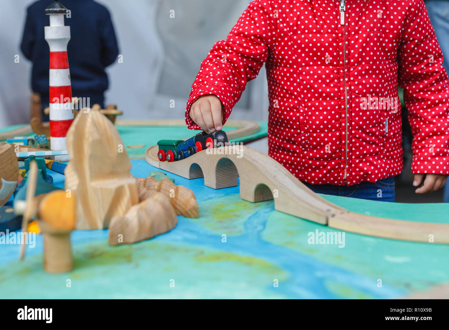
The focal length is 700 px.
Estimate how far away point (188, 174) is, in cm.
135.5
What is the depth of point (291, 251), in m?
1.009
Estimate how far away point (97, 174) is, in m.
1.050
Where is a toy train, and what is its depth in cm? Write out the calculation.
Position in the image: (190, 146)
Opposite edges: (157, 153), (227, 136)
Apparent size = √((227 - 157)² + (153 - 136)²) = 72 px
True size ≈ 14.0 cm
Depth = focal length × true size / apparent size = 700 × 14.0 / 72 = 136.1 cm
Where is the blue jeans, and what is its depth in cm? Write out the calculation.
Position in the image: (359, 190)
Opposite edges: (302, 183), (393, 191)
Apparent size = √((393 - 302)² + (191 - 183)²) = 91 px
True size ≈ 19.0 cm
Depth = focal length × true size / apparent size = 700 × 19.0 / 91 = 146.2 cm
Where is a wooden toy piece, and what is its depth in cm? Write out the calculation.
Position in the image: (98, 171)
Opposite edges: (90, 109), (105, 227)
Apparent size = √((105 - 90)² + (227 - 109)²) = 119 px
True size ≈ 17.8 cm
Depth = focal length × true size / apparent size = 700 × 17.8 / 119 = 104.7 cm
